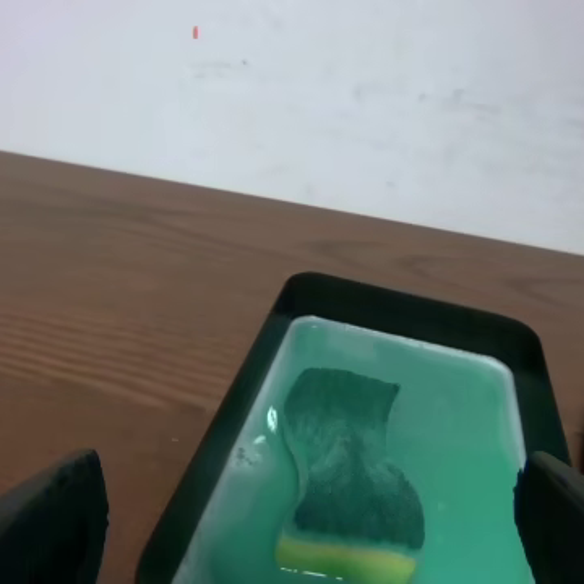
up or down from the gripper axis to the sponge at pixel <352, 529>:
down
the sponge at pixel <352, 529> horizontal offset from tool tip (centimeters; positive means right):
+1.8
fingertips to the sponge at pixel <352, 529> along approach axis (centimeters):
9.3
